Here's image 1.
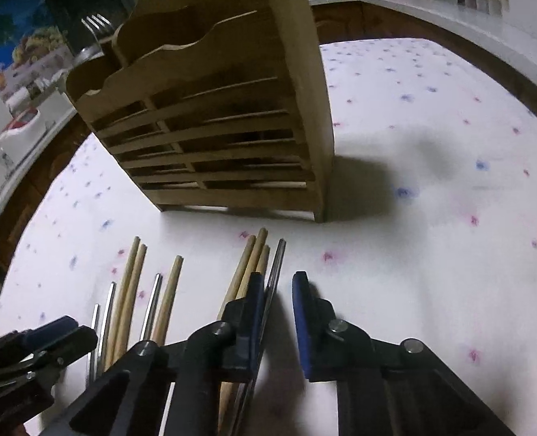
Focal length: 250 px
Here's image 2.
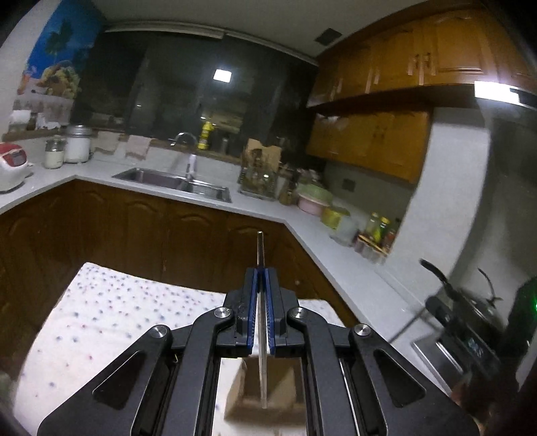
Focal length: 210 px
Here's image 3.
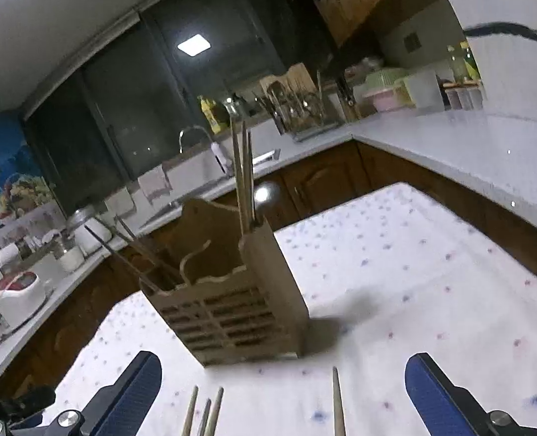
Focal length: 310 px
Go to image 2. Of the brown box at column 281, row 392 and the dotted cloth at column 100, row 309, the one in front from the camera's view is the brown box.
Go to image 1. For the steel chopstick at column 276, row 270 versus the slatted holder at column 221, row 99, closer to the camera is the slatted holder.
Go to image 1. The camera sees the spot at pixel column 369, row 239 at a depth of 13 centimeters.
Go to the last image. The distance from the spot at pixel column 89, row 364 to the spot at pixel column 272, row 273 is 46 centimeters.
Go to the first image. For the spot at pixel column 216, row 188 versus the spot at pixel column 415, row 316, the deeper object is the spot at pixel column 216, row 188.
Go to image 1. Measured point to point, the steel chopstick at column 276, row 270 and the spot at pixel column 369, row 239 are 5 centimeters apart.
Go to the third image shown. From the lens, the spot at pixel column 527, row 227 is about 27 centimeters away.
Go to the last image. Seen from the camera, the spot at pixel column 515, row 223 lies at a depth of 30 centimeters.
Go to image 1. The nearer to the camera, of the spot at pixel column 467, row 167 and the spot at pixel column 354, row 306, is the spot at pixel column 354, row 306.
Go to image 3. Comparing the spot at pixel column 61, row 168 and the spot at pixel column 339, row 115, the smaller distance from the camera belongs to the spot at pixel column 339, row 115.
